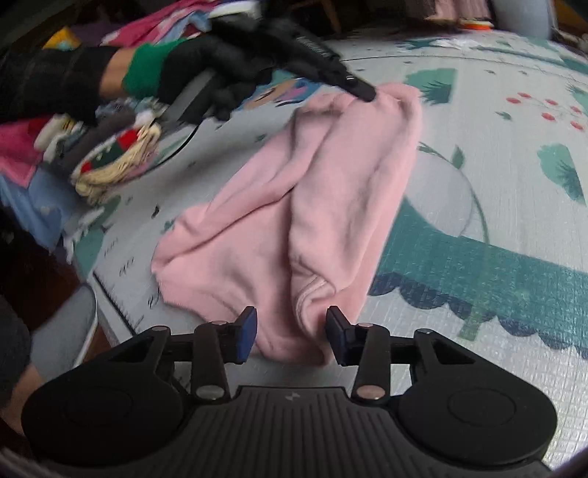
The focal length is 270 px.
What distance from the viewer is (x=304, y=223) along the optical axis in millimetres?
207

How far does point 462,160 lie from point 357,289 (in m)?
0.179

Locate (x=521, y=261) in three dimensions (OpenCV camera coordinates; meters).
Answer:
(0.163, 0.009, 0.142)

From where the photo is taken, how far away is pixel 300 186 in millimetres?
239

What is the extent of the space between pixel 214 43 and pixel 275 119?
0.243 metres

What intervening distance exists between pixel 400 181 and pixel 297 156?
0.353ft

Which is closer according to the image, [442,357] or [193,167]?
[442,357]

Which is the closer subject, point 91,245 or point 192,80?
point 192,80

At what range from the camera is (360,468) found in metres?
0.033

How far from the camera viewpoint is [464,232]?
0.581 ft

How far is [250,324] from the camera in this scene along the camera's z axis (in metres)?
0.126

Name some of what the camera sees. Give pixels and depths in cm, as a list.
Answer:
- pink knit garment [301,205]: 22.0 cm
- printed play mat [477,183]: 20.0 cm

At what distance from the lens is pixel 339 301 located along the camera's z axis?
6.65 inches

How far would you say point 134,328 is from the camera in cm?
23.7

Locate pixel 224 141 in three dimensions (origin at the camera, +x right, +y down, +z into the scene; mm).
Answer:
(-121, -196, 463)

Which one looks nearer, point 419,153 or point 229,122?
point 419,153

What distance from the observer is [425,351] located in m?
0.070

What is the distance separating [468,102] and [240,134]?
0.384 metres
